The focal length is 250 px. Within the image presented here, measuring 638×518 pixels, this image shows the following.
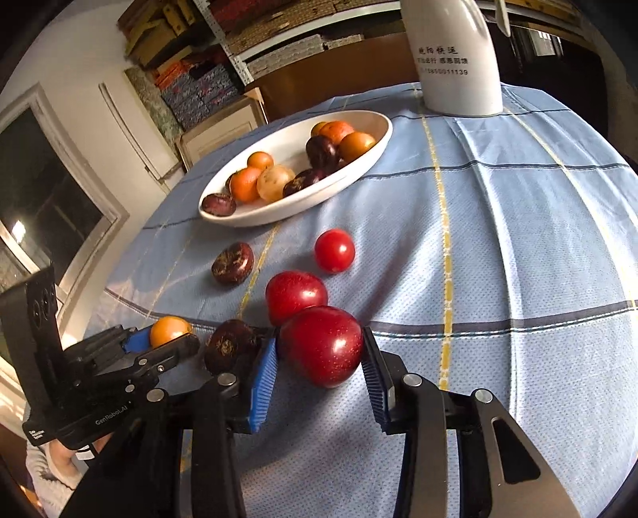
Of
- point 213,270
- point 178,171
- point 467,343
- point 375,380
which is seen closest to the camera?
point 375,380

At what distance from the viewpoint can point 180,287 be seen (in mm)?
250

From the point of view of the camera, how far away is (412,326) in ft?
0.43

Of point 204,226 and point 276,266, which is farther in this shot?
point 204,226

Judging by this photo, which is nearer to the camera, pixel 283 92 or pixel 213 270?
pixel 213 270

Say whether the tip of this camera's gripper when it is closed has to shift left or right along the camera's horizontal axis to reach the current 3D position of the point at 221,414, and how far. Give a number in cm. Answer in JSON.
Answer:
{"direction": "left", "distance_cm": 2.9}

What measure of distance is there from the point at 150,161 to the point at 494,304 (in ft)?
5.46

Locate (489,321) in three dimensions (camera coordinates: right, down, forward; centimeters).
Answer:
(9.5, 2.8, 11.3)

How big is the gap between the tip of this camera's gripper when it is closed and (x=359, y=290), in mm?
47

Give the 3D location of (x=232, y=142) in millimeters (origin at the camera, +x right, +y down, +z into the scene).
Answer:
(-256, -373, 602)

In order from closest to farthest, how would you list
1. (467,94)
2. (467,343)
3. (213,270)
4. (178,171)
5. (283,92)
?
(467,343) < (213,270) < (467,94) < (283,92) < (178,171)

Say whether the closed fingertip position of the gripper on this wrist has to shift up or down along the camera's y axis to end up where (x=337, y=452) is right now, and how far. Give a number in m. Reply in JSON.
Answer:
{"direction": "down", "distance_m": 0.057}

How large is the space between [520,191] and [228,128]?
1357 millimetres

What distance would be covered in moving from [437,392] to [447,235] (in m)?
0.13

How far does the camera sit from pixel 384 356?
0.09 m

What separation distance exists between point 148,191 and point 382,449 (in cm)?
158.8

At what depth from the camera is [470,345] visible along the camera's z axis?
11.1 cm

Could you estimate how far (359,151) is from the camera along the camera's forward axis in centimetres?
21.7

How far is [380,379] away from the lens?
7.6cm

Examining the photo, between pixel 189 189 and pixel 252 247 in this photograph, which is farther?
pixel 189 189

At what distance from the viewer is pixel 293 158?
32.6 centimetres

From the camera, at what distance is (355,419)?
11.1 centimetres

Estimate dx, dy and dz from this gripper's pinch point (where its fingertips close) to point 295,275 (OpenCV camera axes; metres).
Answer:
(-0.016, -0.034, 0.016)

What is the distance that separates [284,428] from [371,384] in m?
0.07

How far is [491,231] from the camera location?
0.14m

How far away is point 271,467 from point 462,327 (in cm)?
13.5

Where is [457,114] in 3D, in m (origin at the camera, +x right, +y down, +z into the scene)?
(0.204, -0.235, 0.269)
